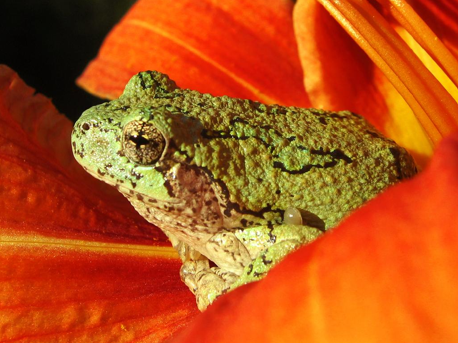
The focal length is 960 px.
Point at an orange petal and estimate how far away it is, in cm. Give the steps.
Location: (205, 35)
Opposite edges: (108, 35), (293, 35)
Span in the image = 293 - 108 = 185 px
Real span ≈ 2.8 cm
Distance = focal length * real span / span in the image = 960 * 2.8 / 185 = 14.5 cm
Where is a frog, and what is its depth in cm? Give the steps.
Location: (235, 174)
Opposite edges: (74, 154), (409, 177)
Span in the image = sqrt((409 - 74)^2 + (177 - 154)^2) = 336 px
Real span ≈ 3.8 cm
Distance = focal length * real span / span in the image = 960 * 3.8 / 336 = 10.9 cm
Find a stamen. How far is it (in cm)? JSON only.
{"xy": [361, 30], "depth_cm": 11.4}
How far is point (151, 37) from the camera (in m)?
0.148
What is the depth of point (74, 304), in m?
0.116
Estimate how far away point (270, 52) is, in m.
0.143
